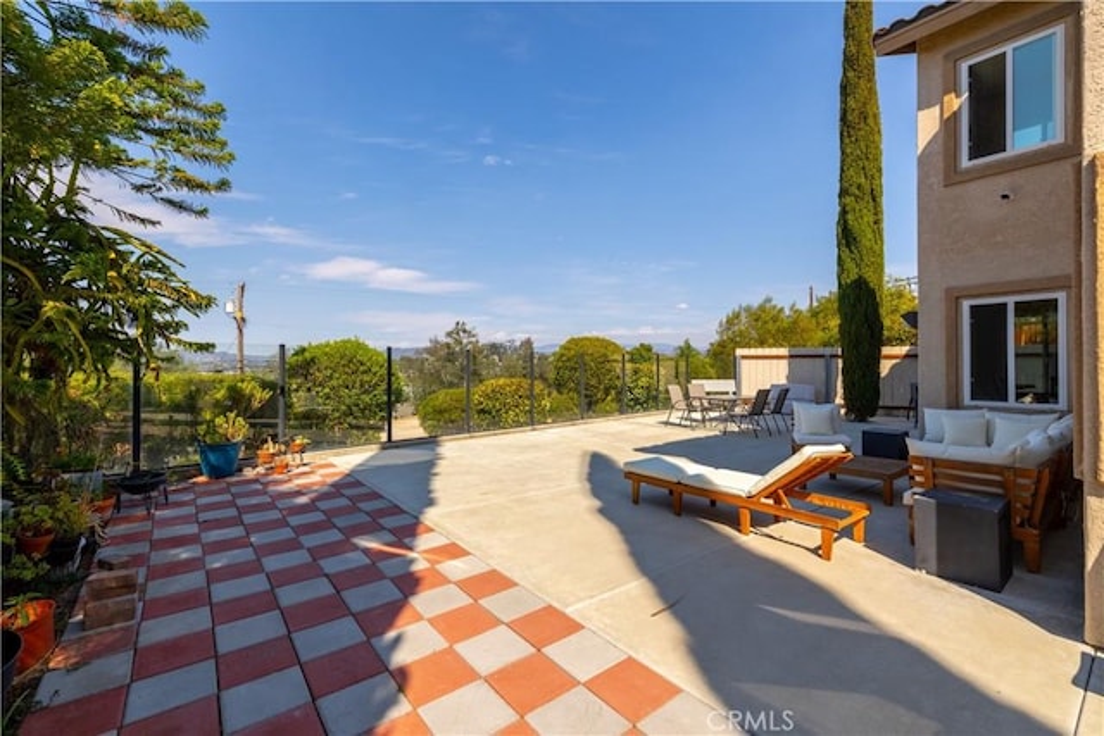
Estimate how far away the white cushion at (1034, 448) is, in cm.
368.8
